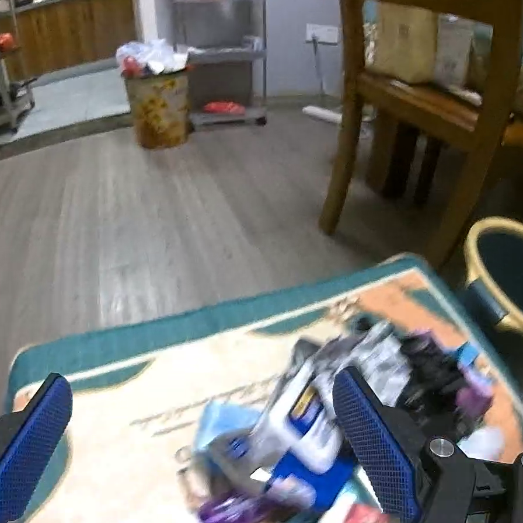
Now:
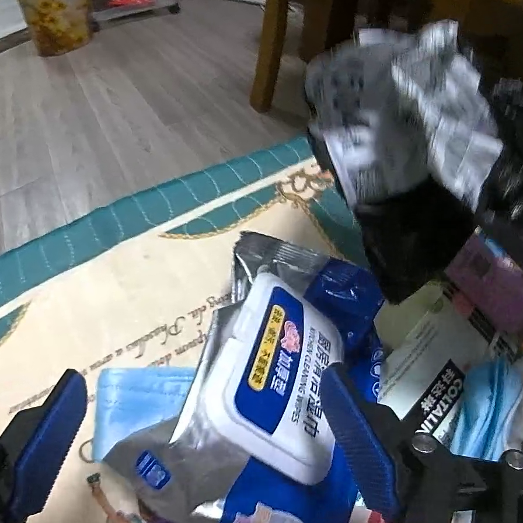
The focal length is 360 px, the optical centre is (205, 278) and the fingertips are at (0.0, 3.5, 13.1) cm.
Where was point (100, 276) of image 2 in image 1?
[206, 351]
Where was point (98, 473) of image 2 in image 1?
[186, 468]
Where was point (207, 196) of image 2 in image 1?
[280, 310]
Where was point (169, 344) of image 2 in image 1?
[245, 398]
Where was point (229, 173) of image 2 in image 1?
[296, 295]
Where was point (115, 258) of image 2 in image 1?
[217, 342]
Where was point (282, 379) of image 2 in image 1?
[310, 416]
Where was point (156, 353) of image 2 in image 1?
[236, 402]
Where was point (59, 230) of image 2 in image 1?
[176, 316]
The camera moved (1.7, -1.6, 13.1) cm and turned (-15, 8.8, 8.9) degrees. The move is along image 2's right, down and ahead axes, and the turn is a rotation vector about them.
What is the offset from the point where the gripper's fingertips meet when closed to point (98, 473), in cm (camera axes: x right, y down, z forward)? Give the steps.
Same point in image 1: (186, 468)
Lens distortion: significant, but it mostly cancels in the depth
With the camera's turn undone = (186, 468) rotated by (15, -8.8, -8.9) degrees = (155, 366)
Parallax in y = 366 - 473 = -107 px
Pixels from centre = 366 - 278 = 88 px
Depth = (focal length · move down - pixels from centre · move ahead) / parallax = (360 · (-1.6) - 88 · 13.1) / (-107) = (-576 - 1152.8) / (-107) = -1728.8 / (-107) = 16.2 cm
Right of the camera ≈ -5.6 cm
Down from the camera ≈ 10.2 cm
Offset = (right, down, depth) - fingertips = (-5.6, 10.2, 16.2) - (0.0, 3.5, 13.1) = (-5.6, 6.7, 3.1) cm
Between the fingers? no
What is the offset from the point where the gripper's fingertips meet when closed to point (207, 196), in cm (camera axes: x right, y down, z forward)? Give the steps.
Same point in image 1: (280, 310)
Lens distortion: too large to triangulate
Depth by eye ≈ 25.2 cm
Right of the camera = (x - centre x) · depth / focal length = (207 - 205) · 25.2 / 360 = 0.1 cm
Down from the camera = (y - centre y) · depth / focal length = (196 - 278) · 25.2 / 360 = -5.7 cm
Offset = (right, down, depth) - fingertips = (0.1, -5.7, 25.2) - (0.0, 3.5, 13.1) = (0.1, -9.2, 12.1) cm
Between the fingers? no
